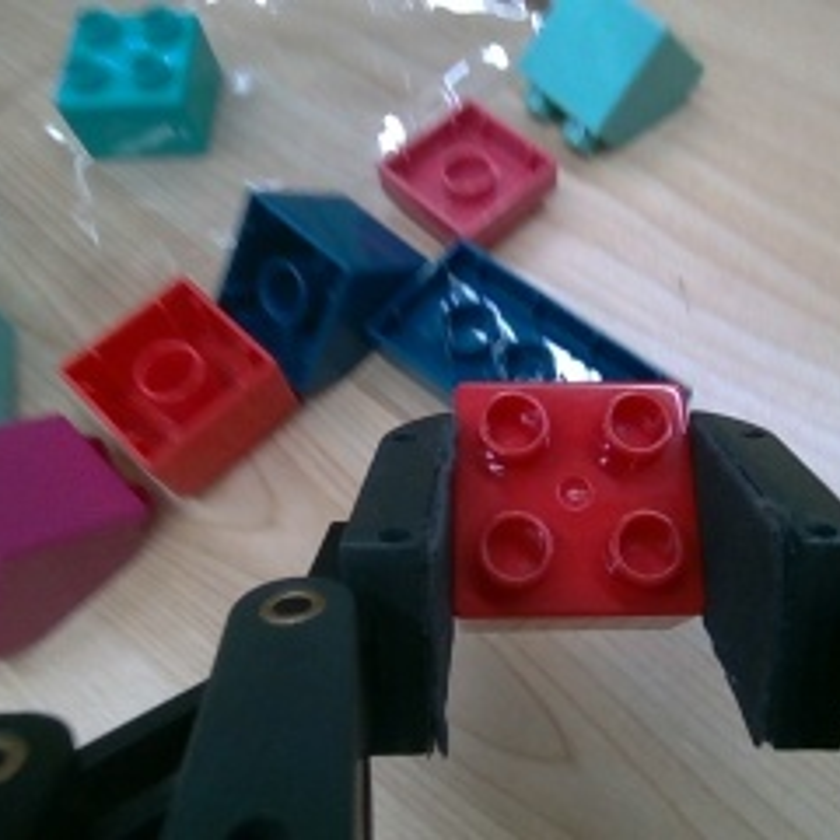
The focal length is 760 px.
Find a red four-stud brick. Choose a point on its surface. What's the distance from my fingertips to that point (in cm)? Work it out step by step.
Where the fingertips would meet: at (566, 465), depth ≈ 11.2 cm
Red four-stud brick: at (572, 509), depth ≈ 9.9 cm
Ahead = object depth - fingertip depth = 9.9 - 11.2 = -1.3 cm
Right of the fingertips ≈ 0.0 cm
Down from the fingertips ≈ 0.5 cm
Straight-line distance = √(ahead² + right² + down²) = √((-1.3)² + 0.0² + 0.5²) = 1.4 cm
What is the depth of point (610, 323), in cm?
17.9
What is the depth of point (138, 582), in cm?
15.4
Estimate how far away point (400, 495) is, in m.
0.081
